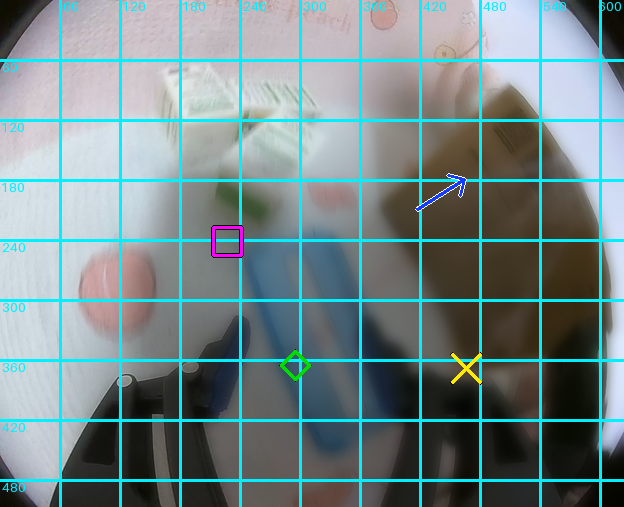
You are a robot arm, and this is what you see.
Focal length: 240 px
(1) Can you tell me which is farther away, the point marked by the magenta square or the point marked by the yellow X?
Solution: point marked by the yellow X
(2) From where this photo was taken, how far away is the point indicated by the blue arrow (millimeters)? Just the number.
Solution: 164
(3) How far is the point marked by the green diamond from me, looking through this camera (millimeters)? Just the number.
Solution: 157
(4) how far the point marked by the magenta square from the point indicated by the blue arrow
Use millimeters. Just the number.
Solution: 200
